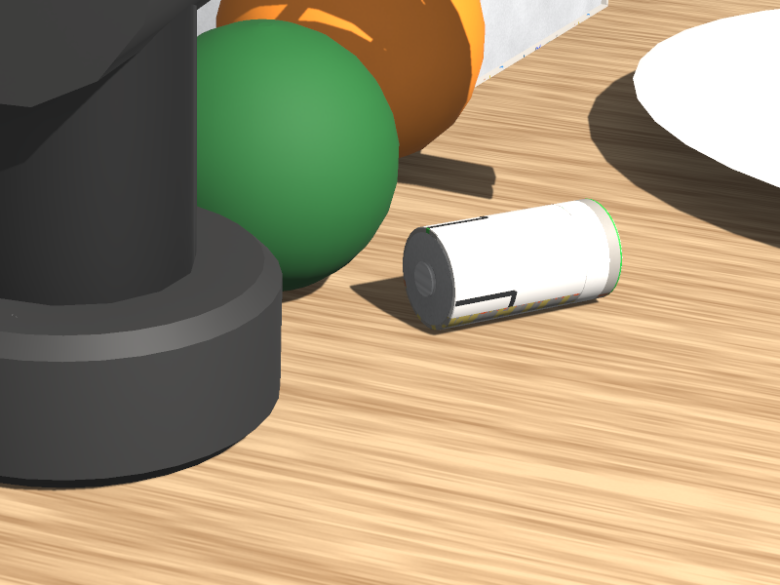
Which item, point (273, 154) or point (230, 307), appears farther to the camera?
point (273, 154)

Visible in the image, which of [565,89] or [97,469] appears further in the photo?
[565,89]

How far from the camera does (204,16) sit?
705mm

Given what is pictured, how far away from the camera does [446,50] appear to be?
1.921 ft

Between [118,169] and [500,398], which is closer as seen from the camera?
[118,169]

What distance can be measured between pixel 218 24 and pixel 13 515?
224 millimetres

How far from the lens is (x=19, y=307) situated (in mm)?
426

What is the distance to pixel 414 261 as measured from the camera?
1.674 feet

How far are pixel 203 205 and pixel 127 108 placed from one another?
7.7 cm

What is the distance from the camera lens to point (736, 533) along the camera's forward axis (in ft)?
1.380

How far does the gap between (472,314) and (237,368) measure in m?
0.087

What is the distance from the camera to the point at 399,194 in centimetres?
59.8

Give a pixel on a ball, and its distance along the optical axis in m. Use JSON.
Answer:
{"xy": [293, 143], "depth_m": 0.487}

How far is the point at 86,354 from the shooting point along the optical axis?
1.356ft

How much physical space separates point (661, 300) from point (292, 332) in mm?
99

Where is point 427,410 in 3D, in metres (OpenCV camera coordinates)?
(0.009, 0.027, 0.468)

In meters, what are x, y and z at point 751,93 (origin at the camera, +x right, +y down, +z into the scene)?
(0.119, -0.065, 0.671)

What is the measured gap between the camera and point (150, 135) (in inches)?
16.61
